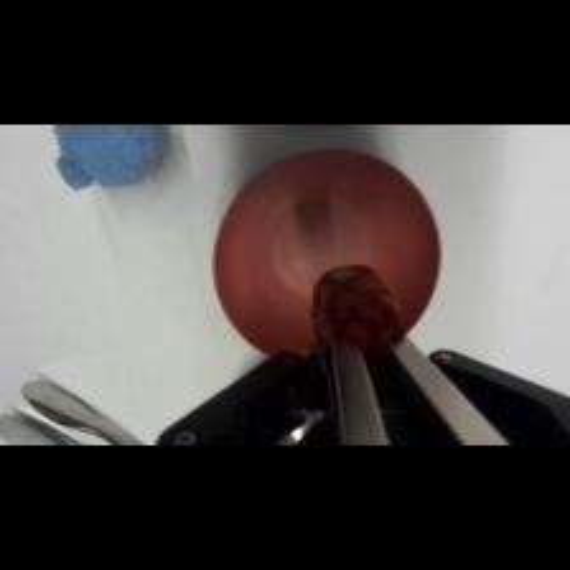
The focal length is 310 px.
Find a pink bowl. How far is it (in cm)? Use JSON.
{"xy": [273, 255], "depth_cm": 28.6}
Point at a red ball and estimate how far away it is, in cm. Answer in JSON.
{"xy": [357, 306], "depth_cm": 12.0}
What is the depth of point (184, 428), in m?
0.082
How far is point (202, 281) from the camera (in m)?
0.299
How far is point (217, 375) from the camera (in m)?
0.337
